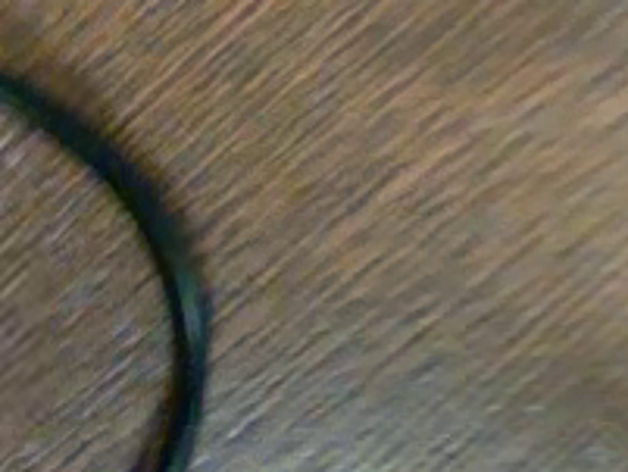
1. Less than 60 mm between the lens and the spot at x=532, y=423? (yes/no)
no
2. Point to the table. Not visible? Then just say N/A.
x=542, y=32
